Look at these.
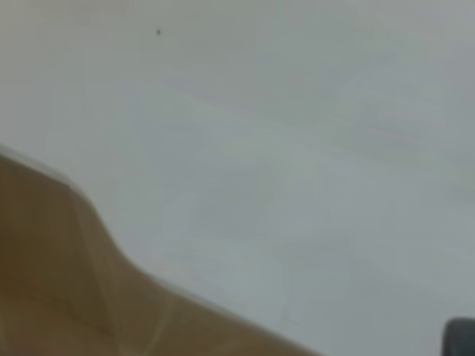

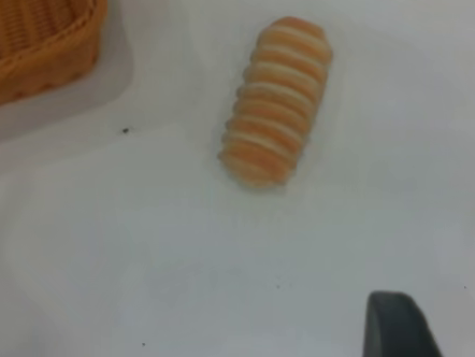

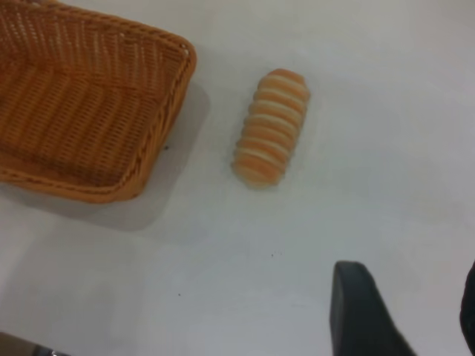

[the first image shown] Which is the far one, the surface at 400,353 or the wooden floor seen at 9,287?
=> wooden floor seen at 9,287
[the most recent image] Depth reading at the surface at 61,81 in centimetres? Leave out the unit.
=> 57.3
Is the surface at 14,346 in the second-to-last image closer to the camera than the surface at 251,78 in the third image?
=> Yes.
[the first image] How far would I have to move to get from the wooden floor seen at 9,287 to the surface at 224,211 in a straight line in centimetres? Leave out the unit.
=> 99.8
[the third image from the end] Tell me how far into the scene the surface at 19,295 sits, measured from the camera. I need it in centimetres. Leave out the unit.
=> 134.2
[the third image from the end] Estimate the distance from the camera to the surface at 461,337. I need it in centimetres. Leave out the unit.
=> 11.7
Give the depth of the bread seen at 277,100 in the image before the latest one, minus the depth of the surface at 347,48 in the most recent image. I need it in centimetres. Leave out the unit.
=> -8.2
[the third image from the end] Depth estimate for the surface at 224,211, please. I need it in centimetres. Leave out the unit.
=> 41.7
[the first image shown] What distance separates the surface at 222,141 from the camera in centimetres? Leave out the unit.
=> 42.7
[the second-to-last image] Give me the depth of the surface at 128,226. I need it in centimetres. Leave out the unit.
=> 50.5
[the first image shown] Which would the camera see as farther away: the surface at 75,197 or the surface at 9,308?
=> surface at 9,308
